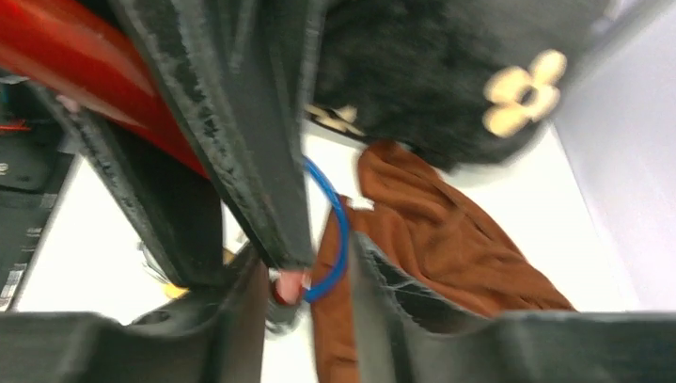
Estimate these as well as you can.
Operator: How much deeper does the spot at x=152, y=298 sit in the image than the spot at x=211, y=299? Tell me briefly.
Robot: Around 264 mm, I think.
Operator: What depth does the camera see the spot at x=340, y=153 at? Tell me briefly.
Robot: Its depth is about 523 mm.
Operator: Find the depth of the spot at x=58, y=344. Tell me briefly.
Robot: I'd say 32 mm.
Operator: Work out how far the spot at x=152, y=298 is from the spot at x=340, y=153. Tell me briefly.
Robot: approx 281 mm
Operator: Along the viewing direction, how far away is the spot at x=158, y=199? Tell me briefly.
Robot: I'd say 84 mm.
